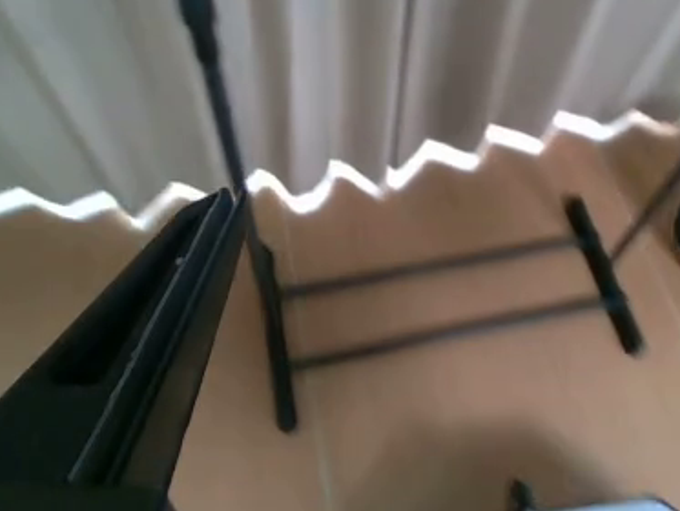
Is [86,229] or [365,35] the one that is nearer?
[365,35]

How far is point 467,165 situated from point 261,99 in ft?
1.843

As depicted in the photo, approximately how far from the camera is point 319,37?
1.059 m

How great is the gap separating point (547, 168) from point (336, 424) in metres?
0.820

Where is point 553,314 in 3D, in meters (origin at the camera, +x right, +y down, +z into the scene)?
(0.468, 0.128, 1.270)

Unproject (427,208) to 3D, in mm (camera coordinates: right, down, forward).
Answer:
(211, -115, 1414)

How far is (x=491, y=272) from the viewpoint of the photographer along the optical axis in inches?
52.15

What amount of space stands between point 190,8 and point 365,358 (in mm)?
834

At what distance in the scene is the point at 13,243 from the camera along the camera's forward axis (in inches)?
55.10

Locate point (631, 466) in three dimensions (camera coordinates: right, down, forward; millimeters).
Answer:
(564, 409, 1110)

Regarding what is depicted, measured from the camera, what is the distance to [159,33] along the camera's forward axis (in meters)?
1.005

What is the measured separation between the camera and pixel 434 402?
1187mm

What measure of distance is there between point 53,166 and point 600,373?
1.206 m

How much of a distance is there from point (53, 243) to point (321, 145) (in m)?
0.628

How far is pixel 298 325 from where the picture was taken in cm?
127.6

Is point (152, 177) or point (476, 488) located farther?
point (152, 177)

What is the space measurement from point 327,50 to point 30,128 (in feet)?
1.884

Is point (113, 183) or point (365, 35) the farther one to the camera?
point (113, 183)

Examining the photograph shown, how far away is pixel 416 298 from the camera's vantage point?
1.299 m

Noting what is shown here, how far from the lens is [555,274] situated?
4.324 feet

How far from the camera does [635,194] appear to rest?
56.14 inches
